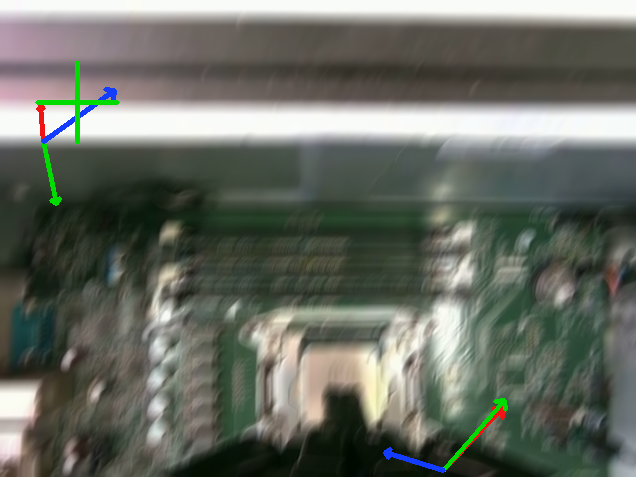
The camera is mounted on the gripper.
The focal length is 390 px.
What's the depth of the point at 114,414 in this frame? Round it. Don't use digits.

Eight inches

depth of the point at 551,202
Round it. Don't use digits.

Eight inches

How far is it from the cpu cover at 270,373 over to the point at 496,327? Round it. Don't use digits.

Five inches

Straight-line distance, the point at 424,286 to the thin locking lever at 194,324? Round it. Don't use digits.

Five inches

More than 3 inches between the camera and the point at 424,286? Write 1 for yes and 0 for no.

1

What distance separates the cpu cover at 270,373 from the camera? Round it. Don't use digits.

Eight inches

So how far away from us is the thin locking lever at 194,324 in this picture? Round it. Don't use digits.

Eight inches

